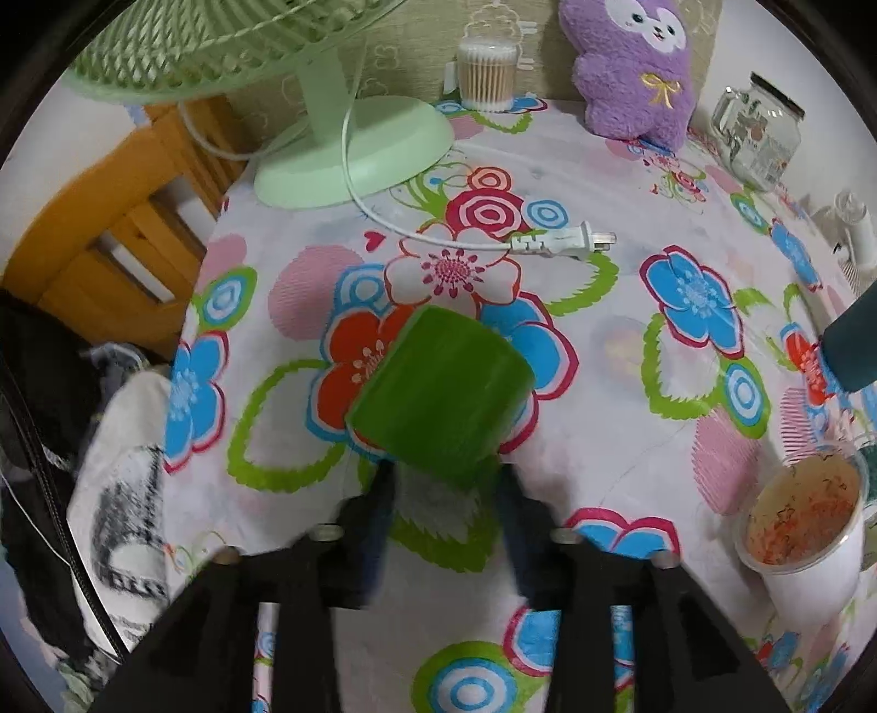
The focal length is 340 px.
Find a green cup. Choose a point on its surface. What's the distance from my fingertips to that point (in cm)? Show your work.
Where the fingertips would meet: at (441, 470), depth ≈ 13.1 cm
Green cup: at (443, 392), depth ≈ 10.0 cm
Forward = object depth - fingertip depth = 10.0 - 13.1 = -3.1 cm
Right of the fingertips ≈ 0.1 cm
Down from the fingertips ≈ -3.2 cm
Distance = √(forward² + right² + down²) = √((-3.1)² + 0.1² + (-3.2)²) = 4.5 cm
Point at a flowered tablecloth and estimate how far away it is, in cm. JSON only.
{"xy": [631, 384], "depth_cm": 13.9}
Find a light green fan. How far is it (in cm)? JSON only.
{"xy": [356, 148], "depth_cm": 19.2}
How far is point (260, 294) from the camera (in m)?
0.174
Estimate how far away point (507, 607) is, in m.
0.110
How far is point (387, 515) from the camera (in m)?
0.101
